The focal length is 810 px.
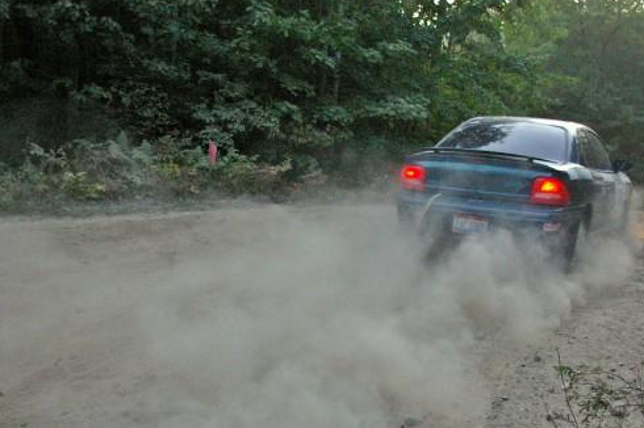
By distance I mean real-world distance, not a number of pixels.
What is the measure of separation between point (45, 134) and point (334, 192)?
218 inches

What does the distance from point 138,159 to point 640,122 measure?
3026 centimetres

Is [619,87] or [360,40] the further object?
[619,87]

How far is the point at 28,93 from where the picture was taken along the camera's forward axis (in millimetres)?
16152

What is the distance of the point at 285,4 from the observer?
18102 mm

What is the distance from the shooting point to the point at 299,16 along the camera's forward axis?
17.3 meters

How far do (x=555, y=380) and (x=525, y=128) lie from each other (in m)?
3.97

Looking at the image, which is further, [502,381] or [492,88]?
[492,88]

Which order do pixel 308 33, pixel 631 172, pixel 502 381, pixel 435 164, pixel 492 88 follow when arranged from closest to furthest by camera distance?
1. pixel 502 381
2. pixel 435 164
3. pixel 308 33
4. pixel 492 88
5. pixel 631 172

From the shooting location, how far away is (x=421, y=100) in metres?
18.3

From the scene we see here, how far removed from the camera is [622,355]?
6.21 metres

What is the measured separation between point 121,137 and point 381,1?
7972mm

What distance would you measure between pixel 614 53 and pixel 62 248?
3687 cm

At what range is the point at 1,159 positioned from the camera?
14766 mm

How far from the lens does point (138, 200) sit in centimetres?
1221

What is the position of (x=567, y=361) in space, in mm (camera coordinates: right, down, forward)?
(1874, 1128, 6050)

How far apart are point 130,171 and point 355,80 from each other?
23.8ft

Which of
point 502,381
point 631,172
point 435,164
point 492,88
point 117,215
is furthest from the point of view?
point 631,172

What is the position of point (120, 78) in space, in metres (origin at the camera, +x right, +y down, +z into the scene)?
(-3.92, -2.64, 16.44)

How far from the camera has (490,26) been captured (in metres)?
20.6

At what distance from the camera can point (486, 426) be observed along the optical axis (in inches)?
198

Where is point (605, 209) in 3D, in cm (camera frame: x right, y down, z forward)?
(348, -6, 981)

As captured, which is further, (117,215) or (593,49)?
(593,49)
